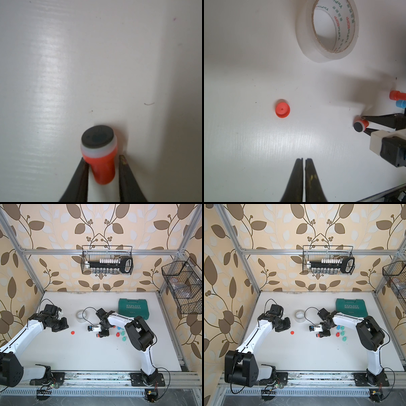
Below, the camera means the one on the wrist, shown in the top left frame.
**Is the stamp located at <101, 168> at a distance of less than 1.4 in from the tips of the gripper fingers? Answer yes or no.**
Yes

